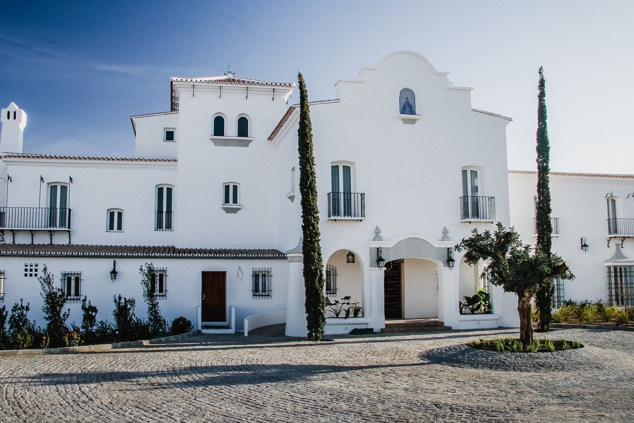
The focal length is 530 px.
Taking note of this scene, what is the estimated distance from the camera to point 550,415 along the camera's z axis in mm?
8029

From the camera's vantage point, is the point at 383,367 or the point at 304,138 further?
the point at 304,138

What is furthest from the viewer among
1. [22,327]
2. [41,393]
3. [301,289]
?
[301,289]

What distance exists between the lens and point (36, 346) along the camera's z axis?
14266 millimetres

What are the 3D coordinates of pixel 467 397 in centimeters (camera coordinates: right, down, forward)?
(255, 315, 923)

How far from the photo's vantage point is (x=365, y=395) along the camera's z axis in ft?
30.4

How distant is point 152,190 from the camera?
23.7 metres

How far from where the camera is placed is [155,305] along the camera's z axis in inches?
743

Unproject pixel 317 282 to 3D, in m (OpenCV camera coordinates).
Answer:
(0.00, 2.21, 16.70)

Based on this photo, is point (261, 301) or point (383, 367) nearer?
point (383, 367)

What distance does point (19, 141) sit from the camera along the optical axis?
2436 centimetres

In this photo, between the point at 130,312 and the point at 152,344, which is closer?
the point at 152,344

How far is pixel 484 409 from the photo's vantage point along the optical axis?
8416 mm

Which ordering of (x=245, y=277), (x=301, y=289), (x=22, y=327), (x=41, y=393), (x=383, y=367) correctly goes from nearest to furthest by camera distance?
(x=41, y=393), (x=383, y=367), (x=22, y=327), (x=301, y=289), (x=245, y=277)

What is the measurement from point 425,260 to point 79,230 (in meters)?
14.9

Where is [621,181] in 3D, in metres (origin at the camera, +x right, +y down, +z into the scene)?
(14.54, -1.42, 26.19)

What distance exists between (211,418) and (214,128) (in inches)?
700

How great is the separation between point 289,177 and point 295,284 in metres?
4.80

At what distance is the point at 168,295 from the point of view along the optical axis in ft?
66.2

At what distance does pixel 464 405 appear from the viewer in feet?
28.3

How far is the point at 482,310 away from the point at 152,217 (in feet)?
47.3

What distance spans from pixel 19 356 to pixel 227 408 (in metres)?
7.90

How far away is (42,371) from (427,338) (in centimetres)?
1110
